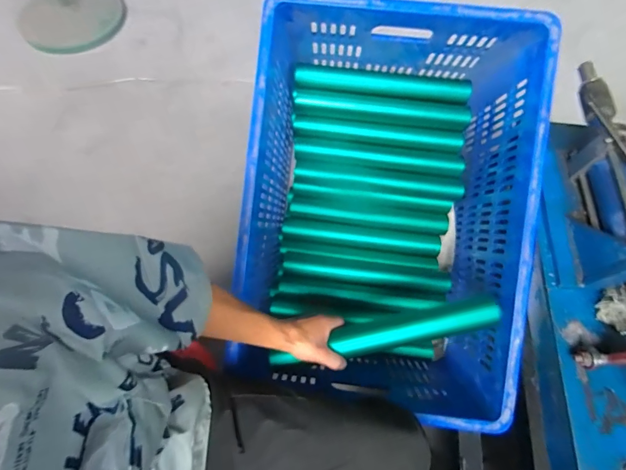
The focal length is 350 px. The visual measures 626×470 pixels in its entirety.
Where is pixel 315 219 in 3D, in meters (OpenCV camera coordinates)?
(0.005, -0.035, 0.793)

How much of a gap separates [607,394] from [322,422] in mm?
359

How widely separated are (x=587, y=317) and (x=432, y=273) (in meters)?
0.305

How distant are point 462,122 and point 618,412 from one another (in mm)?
534

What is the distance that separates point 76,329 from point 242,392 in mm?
323

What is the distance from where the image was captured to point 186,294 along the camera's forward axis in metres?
0.394

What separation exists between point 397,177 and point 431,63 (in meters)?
0.228

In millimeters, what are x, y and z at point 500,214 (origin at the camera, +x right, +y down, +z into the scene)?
(330, -35, 608)

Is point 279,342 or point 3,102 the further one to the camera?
point 3,102

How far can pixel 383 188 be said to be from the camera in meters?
0.764

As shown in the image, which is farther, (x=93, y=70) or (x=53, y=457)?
(x=93, y=70)

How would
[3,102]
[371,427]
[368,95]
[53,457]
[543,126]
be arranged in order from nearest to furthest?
[53,457]
[371,427]
[543,126]
[368,95]
[3,102]

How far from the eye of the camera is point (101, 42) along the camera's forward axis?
1.408 metres

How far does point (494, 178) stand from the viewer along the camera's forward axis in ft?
2.122

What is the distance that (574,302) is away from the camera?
18.91 inches

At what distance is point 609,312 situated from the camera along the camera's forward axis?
461mm

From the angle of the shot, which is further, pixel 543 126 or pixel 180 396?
pixel 543 126

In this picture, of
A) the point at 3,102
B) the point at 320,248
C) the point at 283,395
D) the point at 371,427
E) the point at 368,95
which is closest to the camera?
the point at 371,427

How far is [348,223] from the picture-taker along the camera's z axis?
0.787 metres

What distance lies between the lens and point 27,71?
1.377 metres

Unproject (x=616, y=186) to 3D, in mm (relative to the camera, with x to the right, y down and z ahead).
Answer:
(420, -67, 479)

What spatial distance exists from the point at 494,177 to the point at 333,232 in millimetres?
343

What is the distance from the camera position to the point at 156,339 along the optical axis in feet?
0.975
